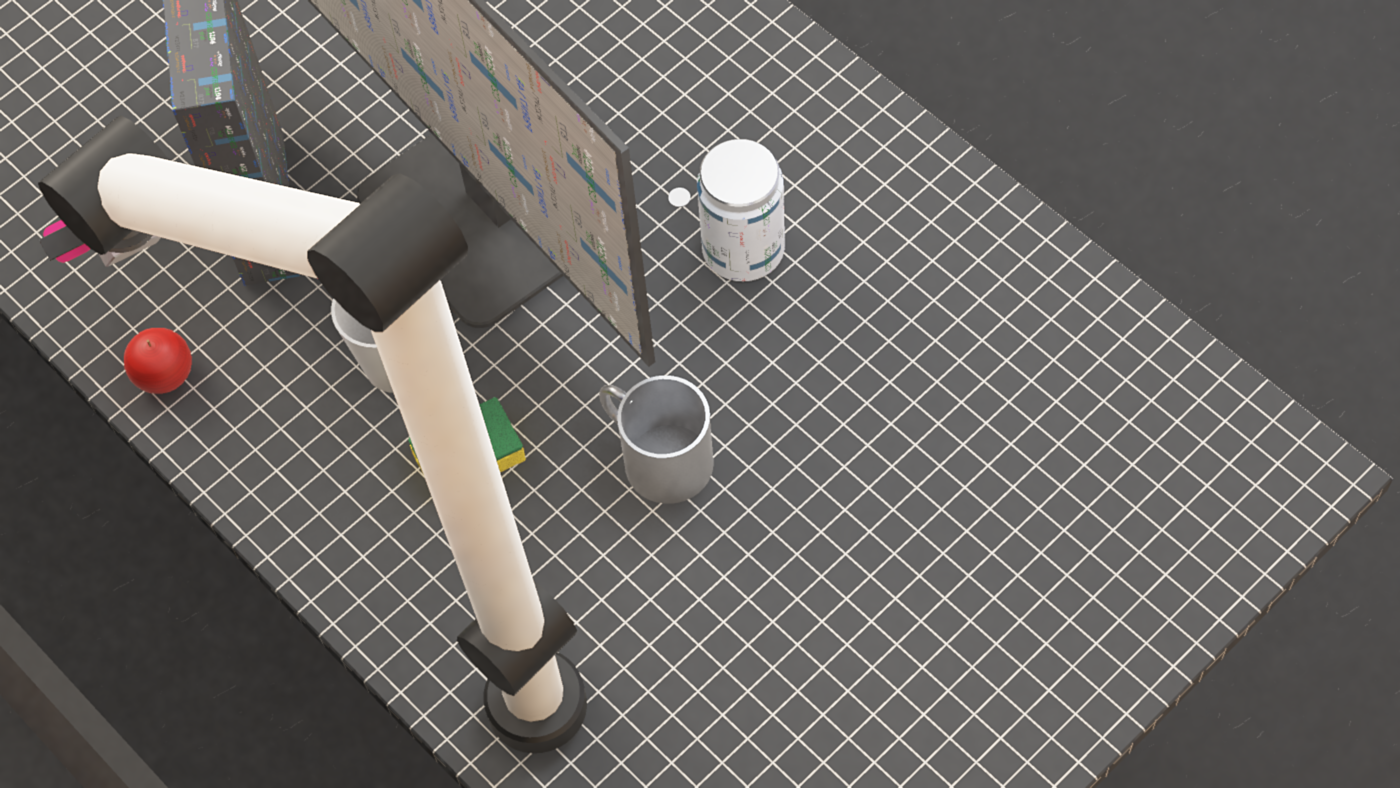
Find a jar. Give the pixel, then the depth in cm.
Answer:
(741, 210), 231.8 cm

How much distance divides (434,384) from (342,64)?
99.9 cm

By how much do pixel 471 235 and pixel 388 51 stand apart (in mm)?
210

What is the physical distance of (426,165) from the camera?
250.3 centimetres

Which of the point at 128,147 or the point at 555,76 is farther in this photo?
the point at 555,76

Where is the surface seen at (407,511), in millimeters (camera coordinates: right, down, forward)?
(-278, 112, 2331)

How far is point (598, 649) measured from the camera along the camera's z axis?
2.257m

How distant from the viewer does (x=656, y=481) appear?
2.283m

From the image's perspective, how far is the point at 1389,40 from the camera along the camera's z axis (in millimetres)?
3436

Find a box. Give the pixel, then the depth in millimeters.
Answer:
(224, 102), 2188 millimeters

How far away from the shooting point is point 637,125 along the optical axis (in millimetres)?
2527

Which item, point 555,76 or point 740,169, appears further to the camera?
point 740,169

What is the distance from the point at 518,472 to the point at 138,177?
70.2 centimetres

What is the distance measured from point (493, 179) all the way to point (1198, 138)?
137.5 centimetres

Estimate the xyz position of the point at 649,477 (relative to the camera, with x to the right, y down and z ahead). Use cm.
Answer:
(-4.7, 7.8, 228.0)

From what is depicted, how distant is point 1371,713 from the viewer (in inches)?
117.14

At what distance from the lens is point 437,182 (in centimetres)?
249.3

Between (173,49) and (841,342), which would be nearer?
(173,49)

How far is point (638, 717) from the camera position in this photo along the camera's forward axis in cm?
222.4
